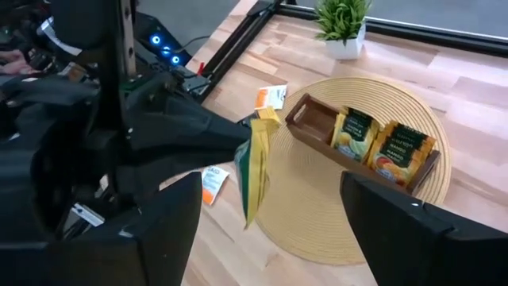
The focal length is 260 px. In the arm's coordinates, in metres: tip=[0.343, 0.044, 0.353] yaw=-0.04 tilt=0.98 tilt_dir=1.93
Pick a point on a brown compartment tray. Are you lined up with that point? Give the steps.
Brown compartment tray: pixel (311, 116)
Where the gripper would land, going straight down: (381, 255)
Gap right in the image ≈ -0.073 m
Gap up in the image ≈ 0.264 m
Image right, in the arm's axes = (cos(yaw), sin(yaw)) = (cos(-0.04), sin(-0.04)) = (0.999, -0.040)
Image up, in the arm's axes = (-sin(yaw), cos(yaw)) = (0.040, 0.999)
Move = gap right * image right + gap up * image up = -0.073 * (0.999, -0.040) + 0.264 * (0.040, 0.999) = (-0.062, 0.267) m
Goal = tip + move = (0.343, 0.044) + (-0.062, 0.267) = (0.281, 0.311) m
Length of the move = sqrt((-0.062)^2 + 0.267^2) = 0.274 m
Lined up (within 0.02 m)? 0.274 >= 0.02, so no
